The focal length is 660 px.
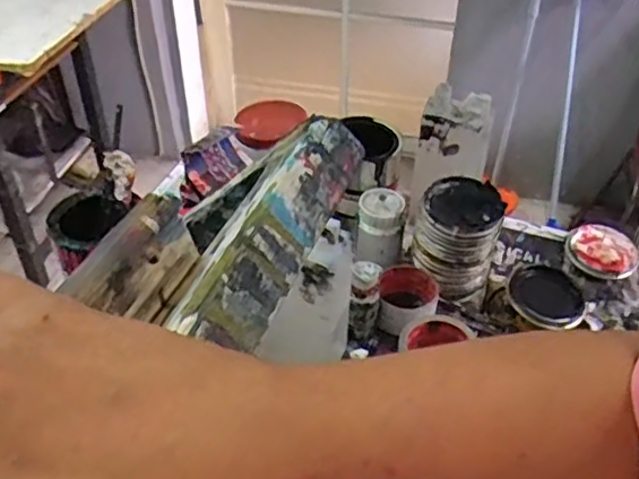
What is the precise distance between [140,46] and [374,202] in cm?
172.4

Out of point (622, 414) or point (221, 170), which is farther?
point (221, 170)

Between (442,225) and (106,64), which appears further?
(106,64)

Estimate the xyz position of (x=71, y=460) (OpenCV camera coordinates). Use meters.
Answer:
(-0.070, 0.063, 0.197)

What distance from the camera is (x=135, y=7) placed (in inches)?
87.45

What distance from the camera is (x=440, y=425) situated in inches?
10.16

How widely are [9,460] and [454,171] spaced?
2.511 ft

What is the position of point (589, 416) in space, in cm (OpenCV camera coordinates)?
(12.6, 8.2, 29.9)

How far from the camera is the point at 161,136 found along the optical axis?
2.598m

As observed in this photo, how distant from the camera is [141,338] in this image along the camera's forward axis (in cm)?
23.8

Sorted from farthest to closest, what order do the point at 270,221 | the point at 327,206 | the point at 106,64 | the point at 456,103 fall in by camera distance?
1. the point at 106,64
2. the point at 456,103
3. the point at 327,206
4. the point at 270,221

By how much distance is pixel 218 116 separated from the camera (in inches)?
107.36

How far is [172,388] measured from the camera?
22.0cm

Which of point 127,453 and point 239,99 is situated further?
point 239,99

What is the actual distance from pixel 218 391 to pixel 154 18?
7.227 ft

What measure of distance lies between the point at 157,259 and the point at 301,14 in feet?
7.243

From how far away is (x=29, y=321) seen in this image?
0.226 metres

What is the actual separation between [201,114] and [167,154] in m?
0.202

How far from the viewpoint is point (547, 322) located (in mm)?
810

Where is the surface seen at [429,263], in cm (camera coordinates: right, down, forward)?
(14.2, 3.1, 84.4)

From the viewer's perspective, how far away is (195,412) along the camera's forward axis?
21.6 cm

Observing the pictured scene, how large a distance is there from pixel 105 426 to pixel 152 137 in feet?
8.192

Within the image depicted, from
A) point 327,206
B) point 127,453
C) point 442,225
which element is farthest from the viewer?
point 442,225
